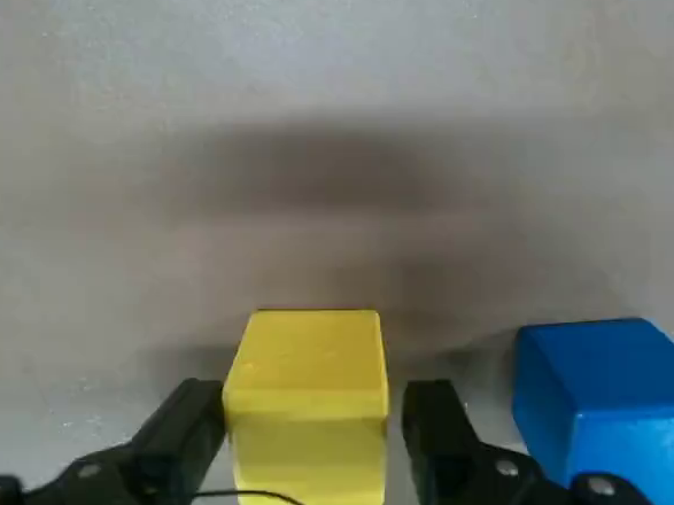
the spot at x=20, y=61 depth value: 13.9 centimeters
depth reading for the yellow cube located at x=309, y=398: 12.8 centimeters
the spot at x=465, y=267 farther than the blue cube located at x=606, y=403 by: 3.3 centimeters
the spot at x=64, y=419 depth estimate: 19.6 centimeters
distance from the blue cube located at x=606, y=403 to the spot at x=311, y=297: 10.3 centimeters
